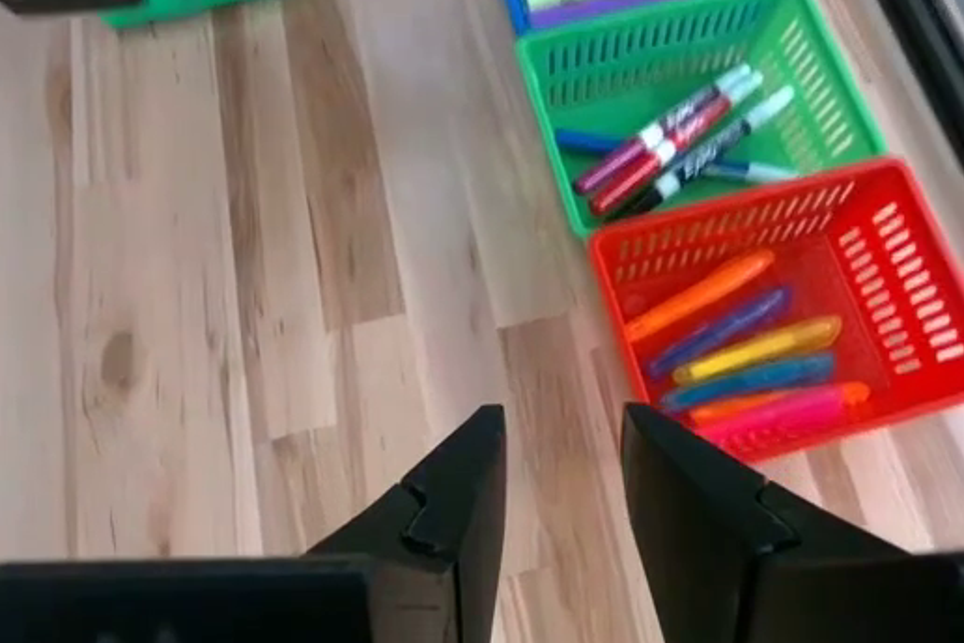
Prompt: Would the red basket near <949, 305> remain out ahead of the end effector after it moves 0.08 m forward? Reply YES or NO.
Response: YES.

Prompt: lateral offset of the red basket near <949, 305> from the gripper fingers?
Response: Right 0.183 m.

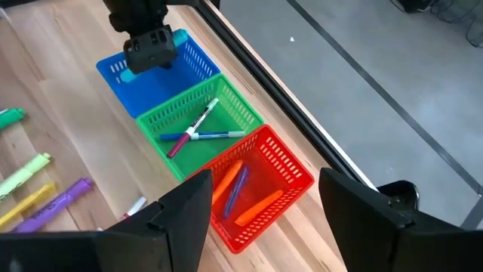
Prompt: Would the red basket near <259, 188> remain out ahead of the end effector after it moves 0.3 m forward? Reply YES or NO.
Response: NO.

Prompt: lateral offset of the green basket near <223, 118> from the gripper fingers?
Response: Left 0.049 m.

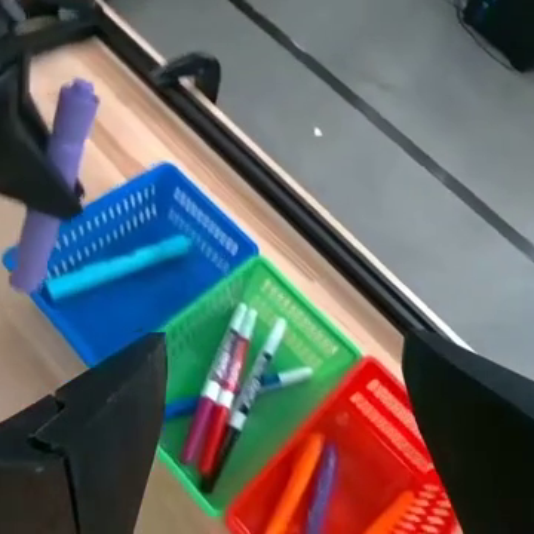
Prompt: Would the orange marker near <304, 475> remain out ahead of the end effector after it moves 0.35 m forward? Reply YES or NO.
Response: NO.

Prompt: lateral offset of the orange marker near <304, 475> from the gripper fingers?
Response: Right 0.031 m.

